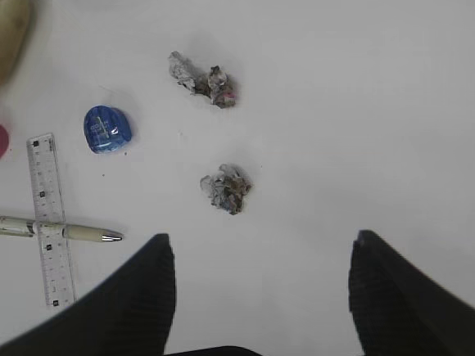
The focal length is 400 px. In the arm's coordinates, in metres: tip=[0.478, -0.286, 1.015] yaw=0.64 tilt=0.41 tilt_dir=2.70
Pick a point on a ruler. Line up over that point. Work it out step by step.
Ruler: pixel (55, 257)
Spot straight below the gripper: (308, 171)
Offset right in the image ≈ -0.234 m
Offset up in the image ≈ -0.081 m
Image right, in the arm's axes = (cos(yaw), sin(yaw)) = (cos(0.64), sin(0.64)) = (0.802, 0.597)
Image up, in the arm's axes = (-sin(yaw), cos(yaw)) = (-0.597, 0.802)
Move = offset right * image right + offset up * image up = -0.234 * (0.802, 0.597) + (-0.081) * (-0.597, 0.802) = (-0.139, -0.205) m
Target = tip + move = (0.478, -0.286) + (-0.139, -0.205) = (0.339, -0.491) m
Length of the move = sqrt((-0.139)^2 + (-0.205)^2) = 0.248 m
Lined up before moving (within 0.02 m)? 0.248 >= 0.02, so no
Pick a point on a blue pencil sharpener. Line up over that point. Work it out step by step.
Blue pencil sharpener: pixel (106, 125)
Spot straight below the gripper: (308, 171)
Offset right in the image ≈ -0.178 m
Offset up in the image ≈ 0.040 m
Image right, in the arm's axes = (cos(yaw), sin(yaw)) = (cos(0.64), sin(0.64)) = (0.802, 0.597)
Image up, in the arm's axes = (-sin(yaw), cos(yaw)) = (-0.597, 0.802)
Move = offset right * image right + offset up * image up = -0.178 * (0.802, 0.597) + 0.040 * (-0.597, 0.802) = (-0.167, -0.074) m
Target = tip + move = (0.478, -0.286) + (-0.167, -0.074) = (0.311, -0.360) m
Length of the move = sqrt((-0.167)^2 + (-0.074)^2) = 0.183 m
Lined up before moving (within 0.02 m)? 0.183 >= 0.02, so no
